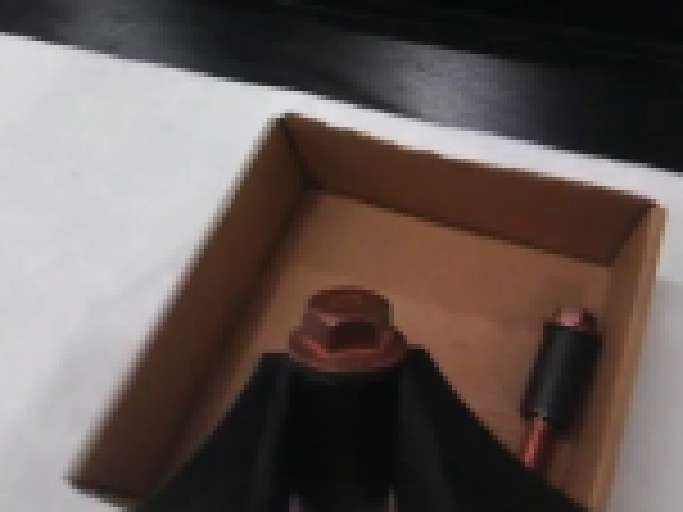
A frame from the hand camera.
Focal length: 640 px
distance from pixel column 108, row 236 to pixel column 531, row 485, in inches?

13.2 inches

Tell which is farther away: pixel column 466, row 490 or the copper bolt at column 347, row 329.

the copper bolt at column 347, row 329

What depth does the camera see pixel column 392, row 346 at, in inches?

4.3 inches

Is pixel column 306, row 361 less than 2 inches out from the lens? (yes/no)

no

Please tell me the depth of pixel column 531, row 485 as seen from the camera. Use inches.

3.2 inches

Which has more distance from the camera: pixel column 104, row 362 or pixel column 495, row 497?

pixel column 104, row 362

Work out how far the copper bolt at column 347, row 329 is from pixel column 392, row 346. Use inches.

0.4 inches

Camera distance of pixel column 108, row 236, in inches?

14.7 inches

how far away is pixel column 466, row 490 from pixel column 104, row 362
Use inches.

11.1 inches

